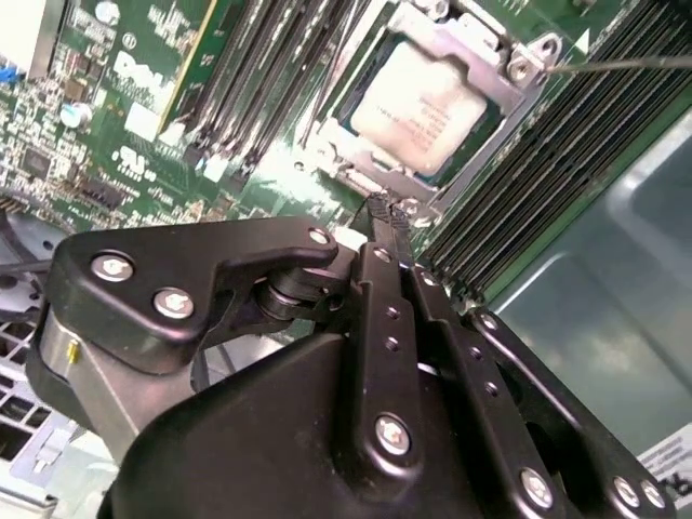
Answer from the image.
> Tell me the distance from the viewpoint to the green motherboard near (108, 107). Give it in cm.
About 18.1 centimetres from the camera.
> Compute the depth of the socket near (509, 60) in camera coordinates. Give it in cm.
Roughly 16.4 centimetres.
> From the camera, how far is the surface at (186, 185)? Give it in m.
Looks like 0.197 metres.
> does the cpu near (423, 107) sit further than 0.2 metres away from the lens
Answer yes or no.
No
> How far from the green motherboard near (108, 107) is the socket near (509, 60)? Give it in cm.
Somewhere around 16.5 centimetres.
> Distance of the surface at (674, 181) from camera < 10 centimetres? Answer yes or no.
No
